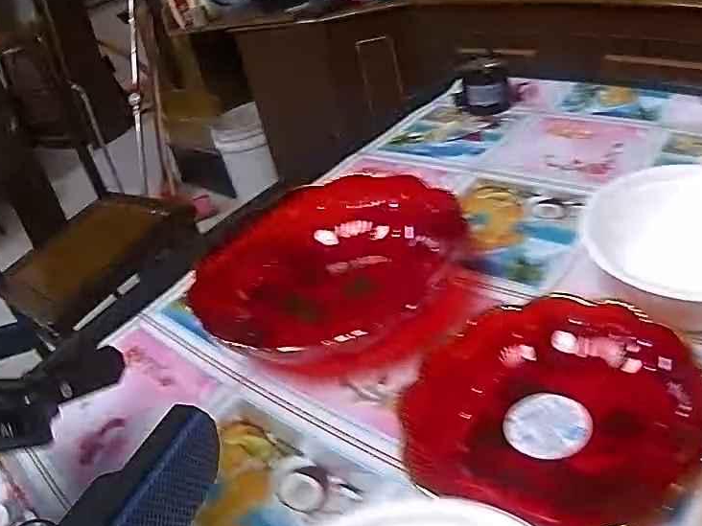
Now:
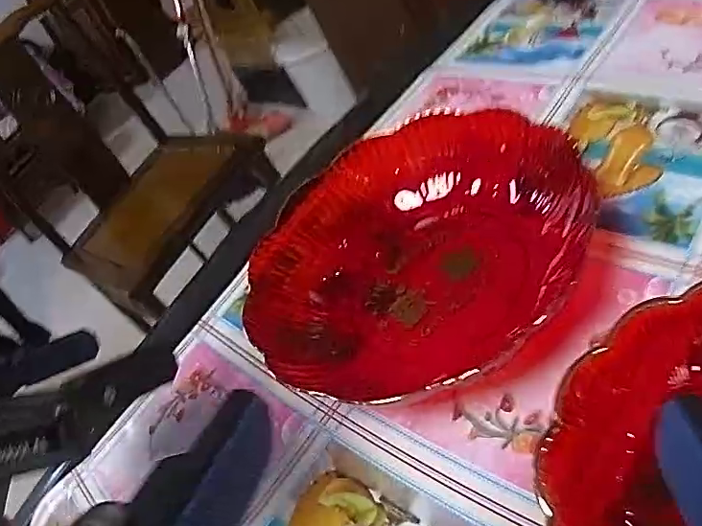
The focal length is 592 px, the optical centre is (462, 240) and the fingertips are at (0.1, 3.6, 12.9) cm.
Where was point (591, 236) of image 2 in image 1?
[463, 274]
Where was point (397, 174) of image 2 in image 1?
[321, 216]
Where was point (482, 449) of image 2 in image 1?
[360, 408]
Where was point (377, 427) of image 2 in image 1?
[278, 391]
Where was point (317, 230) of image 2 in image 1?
[251, 250]
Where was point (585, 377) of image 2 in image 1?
[441, 357]
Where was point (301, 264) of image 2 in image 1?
[235, 272]
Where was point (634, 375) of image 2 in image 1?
[480, 357]
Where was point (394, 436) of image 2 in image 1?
[291, 397]
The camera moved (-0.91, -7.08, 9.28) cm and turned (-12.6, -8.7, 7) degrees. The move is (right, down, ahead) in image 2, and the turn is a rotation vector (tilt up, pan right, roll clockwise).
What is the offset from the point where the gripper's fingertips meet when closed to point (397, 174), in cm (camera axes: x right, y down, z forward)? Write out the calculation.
Same point in image 1: (321, 216)
Lens distortion: small
Corrected for the turn = (321, 216) rotated by (12.6, 8.7, -7) degrees = (401, 97)
Disparity in y = 97 − 174 = -77 px
Pixels from centre = 97 − 240 = -143 px
Depth = (focal length × move down − pixels from centre × move ahead) ÷ disparity = (592 × (-7.08) − (-143) × 9.28) ÷ (-77) = (-4191.36 − (-1327.04)) ÷ (-77) = -2864.32 ÷ (-77) = 37.2 cm
Right of the camera = (x − centre x) × depth ÷ focal length = (397 − 462) × 37.2 ÷ 592 = -4.1 cm
Down from the camera = (y − centre y) × depth ÷ focal length = (174 − 240) × 37.2 ÷ 592 = -4.1 cm
From the fingertips = (right, down, depth) − fingertips = (-4.1, -4.1, 37.2) − (0.1, 3.6, 12.9) = (-4.2, -7.7, 24.3) cm
Between the fingers? no
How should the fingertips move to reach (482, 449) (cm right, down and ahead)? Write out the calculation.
Same point in image 1: (360, 408)
Lens distortion: small
Corrected for the turn = (360, 408) rotated by (12.6, 8.7, -7) degrees = (465, 278)
Disparity in y = 278 − 449 = -171 px
Pixels from centre = 278 − 240 = 38 px
Depth = (focal length × move down − pixels from centre × move ahead) ÷ disparity = (592 × (-7.08) − 38 × 9.28) ÷ (-171) = (-4191.36 − 352.64) ÷ (-171) = -4544 ÷ (-171) = 26.6 cm
Right of the camera ≈ 0.9 cm
Down from the camera ≈ 9.8 cm
From the fingertips = (right, down, depth) − fingertips = (0.9, 9.8, 26.6) − (0.1, 3.6, 12.9) = (0.8, 6.2, 13.7) cm
Between the fingers? no
